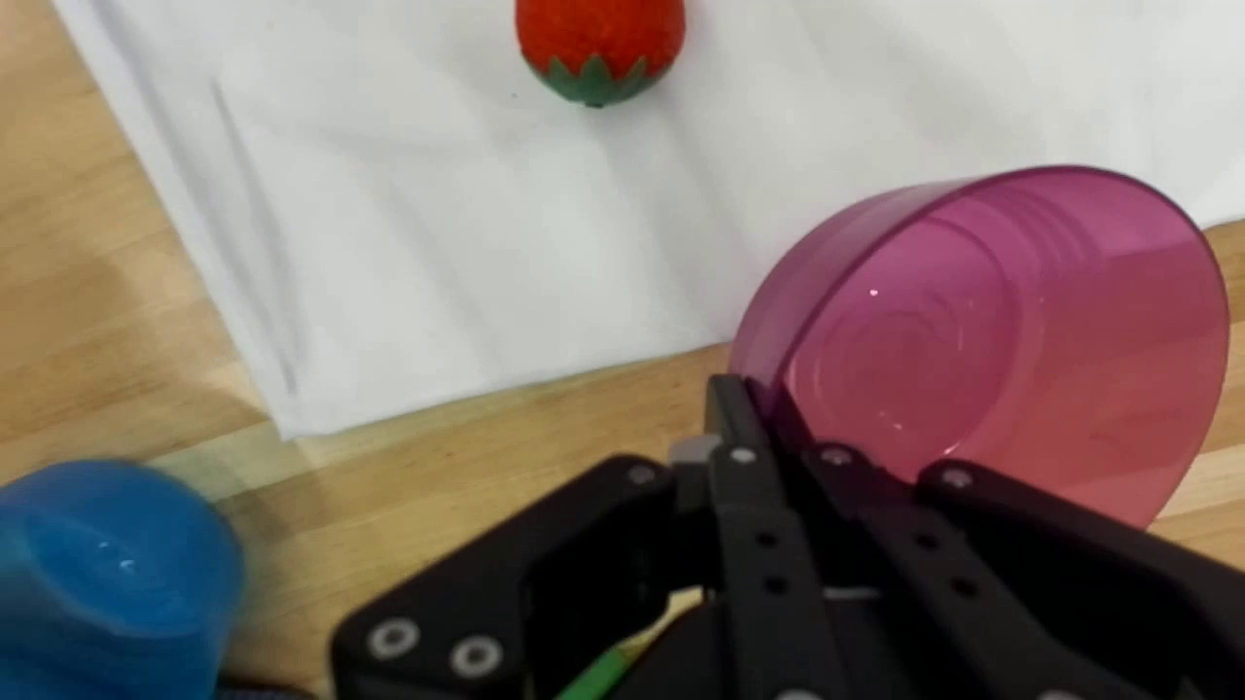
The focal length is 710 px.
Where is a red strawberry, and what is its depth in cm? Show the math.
Location: (598, 45)
Edge pixels: (522, 53), (678, 53)
Span in pixels = 678 - 522 = 156 px
Real span ≈ 4.2 cm
Distance = focal length × real span / span in pixels = 710 × 4.2 / 156 = 19.1 cm
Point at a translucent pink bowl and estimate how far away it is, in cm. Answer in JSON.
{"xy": [983, 327], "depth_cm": 20.3}
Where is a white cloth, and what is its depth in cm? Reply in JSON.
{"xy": [464, 236], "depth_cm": 24.4}
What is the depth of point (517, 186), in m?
0.236
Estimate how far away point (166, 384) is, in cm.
27.4
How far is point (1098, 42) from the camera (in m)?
0.212
